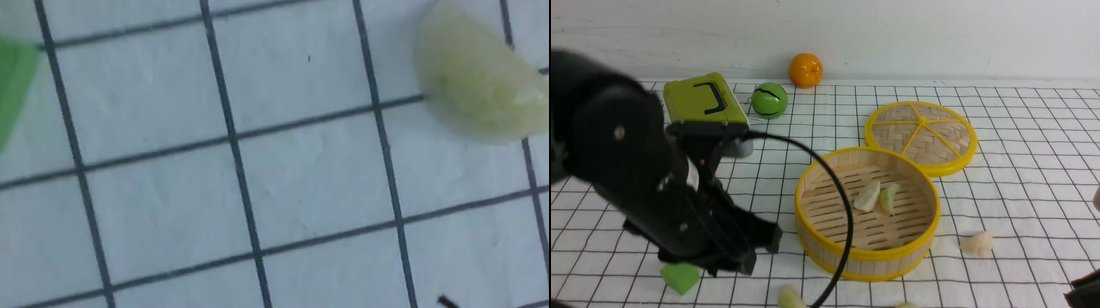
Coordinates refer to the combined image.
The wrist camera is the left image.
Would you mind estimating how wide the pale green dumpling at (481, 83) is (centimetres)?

3.3 cm

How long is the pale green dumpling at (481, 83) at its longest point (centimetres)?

5.5 cm

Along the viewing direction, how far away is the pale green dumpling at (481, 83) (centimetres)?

26.4 cm

